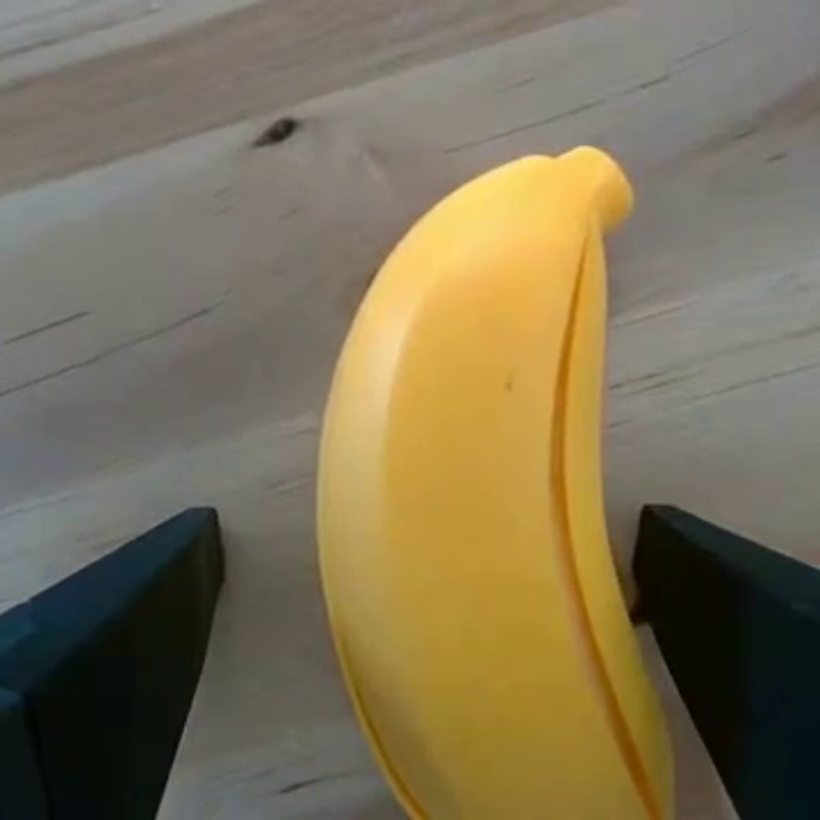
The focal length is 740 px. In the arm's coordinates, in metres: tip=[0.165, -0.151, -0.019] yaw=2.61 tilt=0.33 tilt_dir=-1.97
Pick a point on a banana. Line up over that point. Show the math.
Banana: pixel (499, 686)
Going straight down, the gripper lands at: (430, 539)
Error right in the image ≈ 0.006 m
Error up in the image ≈ -0.013 m
Image right, in the arm's axes = (cos(yaw), sin(yaw)) = (cos(2.61), sin(2.61)) = (-0.862, 0.507)
Image up, in the arm's axes = (-sin(yaw), cos(yaw)) = (-0.507, -0.862)
Move = error right × image right + error up × image up = 0.006 × (-0.862, 0.507) + (-0.013) × (-0.507, -0.862) = (0.001, 0.014) m
Target = tip + move = (0.165, -0.151) + (0.001, 0.014) = (0.166, -0.137) m
Distance to move = √(0.001² + 0.014²) = 0.014 m
Lined up before the move (within 0.02 m)? 0.014 < 0.02, so yes
